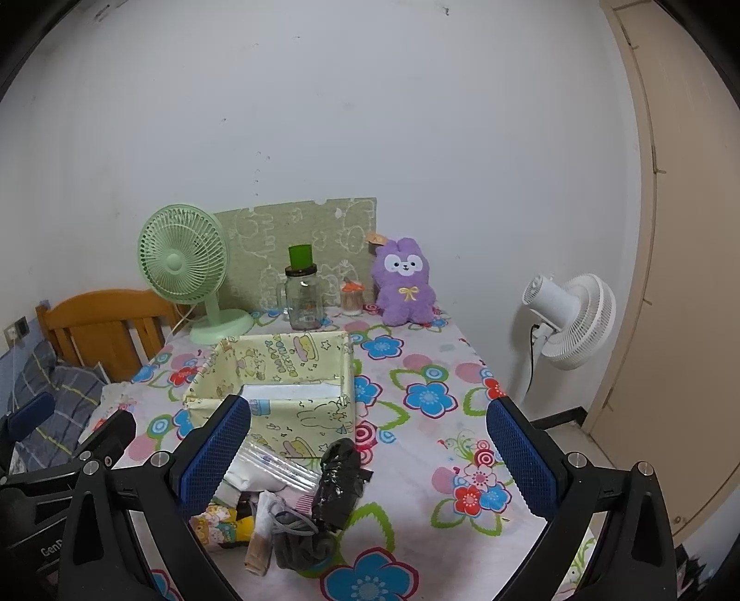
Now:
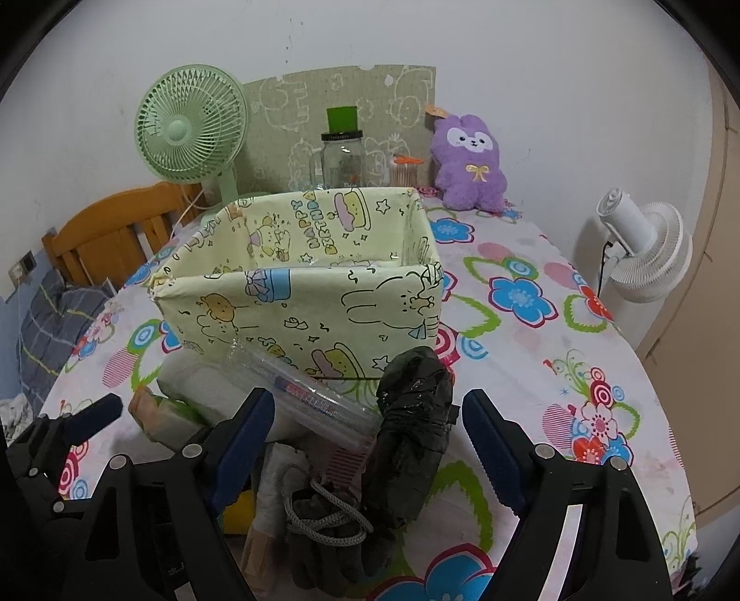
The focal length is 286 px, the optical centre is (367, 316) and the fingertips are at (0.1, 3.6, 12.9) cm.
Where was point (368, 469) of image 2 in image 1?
[314, 501]
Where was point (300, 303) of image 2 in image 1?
[275, 416]
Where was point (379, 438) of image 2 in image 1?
[320, 485]
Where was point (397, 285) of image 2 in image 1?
[325, 408]
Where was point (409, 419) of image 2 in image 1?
[333, 475]
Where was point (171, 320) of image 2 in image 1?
[196, 422]
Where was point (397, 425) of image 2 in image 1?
[328, 478]
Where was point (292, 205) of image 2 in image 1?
[266, 344]
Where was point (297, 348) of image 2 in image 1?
[274, 440]
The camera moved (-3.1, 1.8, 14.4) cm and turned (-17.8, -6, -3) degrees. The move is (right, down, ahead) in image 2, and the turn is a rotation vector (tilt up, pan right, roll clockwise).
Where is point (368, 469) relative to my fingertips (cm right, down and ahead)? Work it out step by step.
Match in image 1: (314, 501)
Lens distortion: too large to triangulate
Depth by eye ≈ 12.2 cm
Right of the camera ≈ 0.1 cm
Down from the camera ≈ 7.3 cm
Offset = (right, down, depth) − fingertips = (0.1, 7.3, 12.2) − (0.1, 3.6, 12.9) = (0.0, 3.7, -0.7) cm
Would closing now pinch that exact spot? no
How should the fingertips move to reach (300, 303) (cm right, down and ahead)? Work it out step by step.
Match in image 1: (275, 416)
Lens distortion: too large to triangulate
Depth by eye ≈ 15.9 cm
Right of the camera = (x − centre x) × depth ÷ focal length = (300 − 367) × 15.9 ÷ 286 = -3.7 cm
Down from the camera = (y − centre y) × depth ÷ focal length = (303 − 316) × 15.9 ÷ 286 = -0.7 cm
Offset = (right, down, depth) − fingertips = (-3.7, -0.7, 15.9) − (0.1, 3.6, 12.9) = (-3.8, -4.3, 3.0) cm
Would closing now pinch that exact spot? no
